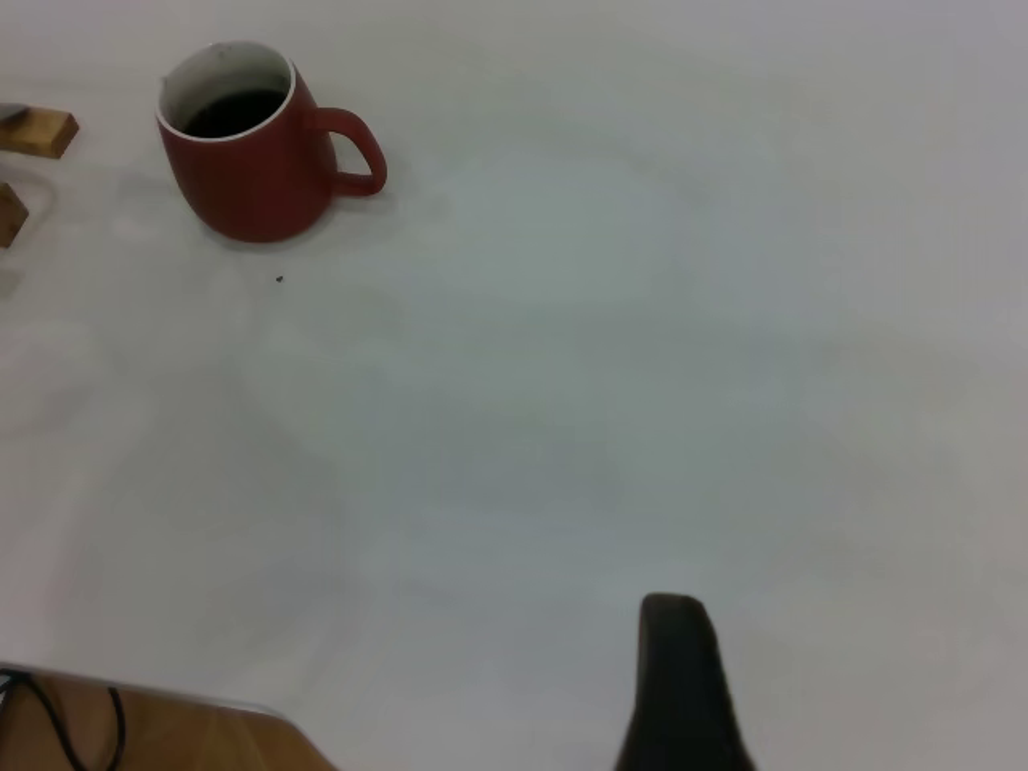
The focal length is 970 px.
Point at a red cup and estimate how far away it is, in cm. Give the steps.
Position in the image: (249, 169)
Endpoints: (177, 181), (317, 106)
Size in the image = sqrt((317 - 177)**2 + (181 - 106)**2) = 159 px
Physical size ~ 9.1 cm
Depth = focal length * physical size / size in the image = 970 * 9.1 / 159 = 55.5 cm
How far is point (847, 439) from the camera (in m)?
0.53
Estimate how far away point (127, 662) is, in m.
0.48
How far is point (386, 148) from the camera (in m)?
0.64
